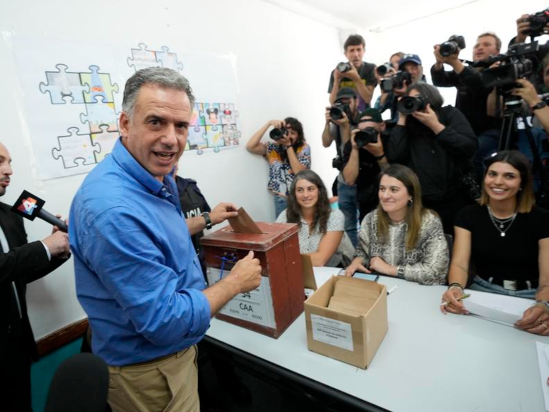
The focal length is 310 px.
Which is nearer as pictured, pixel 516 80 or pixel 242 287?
pixel 242 287

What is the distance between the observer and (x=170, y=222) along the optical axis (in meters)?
0.93

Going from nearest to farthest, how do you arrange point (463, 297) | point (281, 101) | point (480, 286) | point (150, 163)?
point (150, 163) → point (463, 297) → point (480, 286) → point (281, 101)

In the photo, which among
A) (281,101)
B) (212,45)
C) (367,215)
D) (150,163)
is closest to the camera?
(150,163)

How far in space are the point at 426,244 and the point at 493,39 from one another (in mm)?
1961

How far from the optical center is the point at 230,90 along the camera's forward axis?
2.71 metres

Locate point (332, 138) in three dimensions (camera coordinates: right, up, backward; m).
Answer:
(0.53, 0.61, -2.83)

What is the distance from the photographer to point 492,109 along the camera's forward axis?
7.36 feet

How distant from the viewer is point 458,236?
156cm

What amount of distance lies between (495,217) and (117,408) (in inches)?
69.3

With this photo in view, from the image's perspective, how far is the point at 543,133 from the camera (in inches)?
78.0

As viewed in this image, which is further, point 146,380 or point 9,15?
point 9,15

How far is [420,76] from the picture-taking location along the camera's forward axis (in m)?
2.72

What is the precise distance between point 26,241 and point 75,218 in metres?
0.95

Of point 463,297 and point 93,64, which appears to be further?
point 93,64

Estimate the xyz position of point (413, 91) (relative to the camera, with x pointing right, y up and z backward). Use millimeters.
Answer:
(915, 751, -2041)

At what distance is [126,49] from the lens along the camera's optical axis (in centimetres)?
206

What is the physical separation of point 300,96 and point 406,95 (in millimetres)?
1618

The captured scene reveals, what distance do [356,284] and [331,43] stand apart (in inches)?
143

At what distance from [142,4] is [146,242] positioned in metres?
2.06

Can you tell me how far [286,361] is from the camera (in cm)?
108

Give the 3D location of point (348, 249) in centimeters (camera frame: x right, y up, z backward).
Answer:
(51, -29, -214)

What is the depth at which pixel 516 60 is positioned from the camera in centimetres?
178
